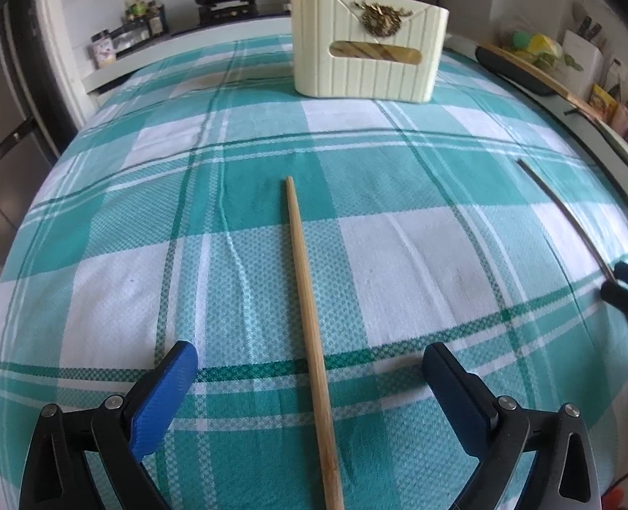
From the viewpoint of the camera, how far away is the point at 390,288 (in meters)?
0.129

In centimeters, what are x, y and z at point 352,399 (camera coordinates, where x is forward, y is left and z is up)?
(9.9, -1.6, -5.9)

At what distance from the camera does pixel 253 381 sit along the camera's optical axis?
10.3 centimetres

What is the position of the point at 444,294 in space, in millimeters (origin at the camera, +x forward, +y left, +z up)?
(127, -67, -20)

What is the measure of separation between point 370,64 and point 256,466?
32.5 centimetres

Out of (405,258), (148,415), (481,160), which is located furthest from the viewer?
(481,160)

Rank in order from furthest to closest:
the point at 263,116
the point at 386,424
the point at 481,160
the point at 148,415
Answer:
the point at 263,116 → the point at 481,160 → the point at 386,424 → the point at 148,415

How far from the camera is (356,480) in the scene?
0.255 feet

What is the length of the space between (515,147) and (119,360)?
1.295ft

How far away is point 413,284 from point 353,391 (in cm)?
6.1

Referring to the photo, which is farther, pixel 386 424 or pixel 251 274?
pixel 251 274

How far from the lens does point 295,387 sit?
0.102m

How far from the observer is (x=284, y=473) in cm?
8.0

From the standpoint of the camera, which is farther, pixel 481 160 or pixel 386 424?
pixel 481 160

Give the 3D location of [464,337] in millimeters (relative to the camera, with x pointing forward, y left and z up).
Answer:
(113, -74, -39)

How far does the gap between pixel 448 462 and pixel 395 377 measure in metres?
0.049

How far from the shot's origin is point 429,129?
0.738 ft

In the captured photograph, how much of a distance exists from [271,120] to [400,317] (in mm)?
203

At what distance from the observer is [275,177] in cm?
17.6

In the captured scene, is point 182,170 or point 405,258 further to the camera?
point 182,170

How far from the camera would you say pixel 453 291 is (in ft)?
0.417

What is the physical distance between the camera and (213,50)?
0.452 metres

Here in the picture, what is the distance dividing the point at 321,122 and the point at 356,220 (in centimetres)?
12.1
